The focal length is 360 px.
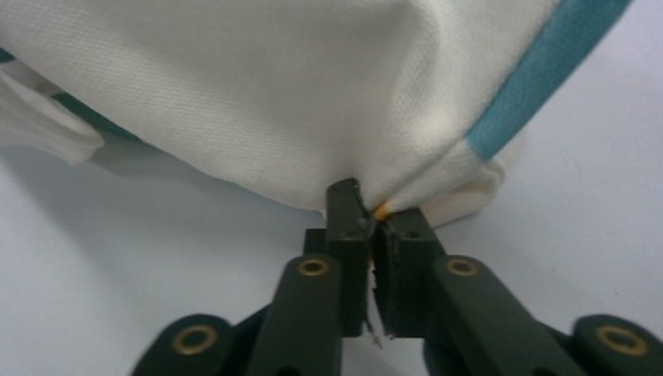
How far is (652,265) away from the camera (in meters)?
0.117

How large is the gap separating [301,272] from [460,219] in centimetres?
7.4

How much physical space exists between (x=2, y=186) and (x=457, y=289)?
20.3cm

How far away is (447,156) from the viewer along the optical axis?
82 mm

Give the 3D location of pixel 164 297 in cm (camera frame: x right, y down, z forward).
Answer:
(-6.1, 4.0, 13.2)

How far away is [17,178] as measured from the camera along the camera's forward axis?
16.8cm

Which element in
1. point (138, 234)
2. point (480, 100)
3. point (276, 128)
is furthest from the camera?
point (138, 234)

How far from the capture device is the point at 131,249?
0.143m

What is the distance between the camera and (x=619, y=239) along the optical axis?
12.3 cm

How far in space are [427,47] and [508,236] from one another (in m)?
0.080

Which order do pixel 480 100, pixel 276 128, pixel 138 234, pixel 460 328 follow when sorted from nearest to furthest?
1. pixel 460 328
2. pixel 480 100
3. pixel 276 128
4. pixel 138 234

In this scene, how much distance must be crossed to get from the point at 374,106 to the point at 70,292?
0.438ft

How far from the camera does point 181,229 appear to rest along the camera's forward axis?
14.5 cm

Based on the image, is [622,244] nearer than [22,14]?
No

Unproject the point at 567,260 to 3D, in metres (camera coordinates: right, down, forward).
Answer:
(0.081, 0.025, 0.121)

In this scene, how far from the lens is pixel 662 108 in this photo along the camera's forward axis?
0.484 ft

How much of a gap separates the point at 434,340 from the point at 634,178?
118mm

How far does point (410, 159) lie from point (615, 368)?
5.2 centimetres

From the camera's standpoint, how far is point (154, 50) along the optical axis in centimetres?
9.0

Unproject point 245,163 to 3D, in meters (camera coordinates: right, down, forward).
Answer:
(-0.025, -0.007, 0.106)

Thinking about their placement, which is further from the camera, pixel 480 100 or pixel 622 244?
pixel 622 244

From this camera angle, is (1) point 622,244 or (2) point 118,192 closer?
(1) point 622,244

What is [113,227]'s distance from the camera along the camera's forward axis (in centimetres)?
14.9
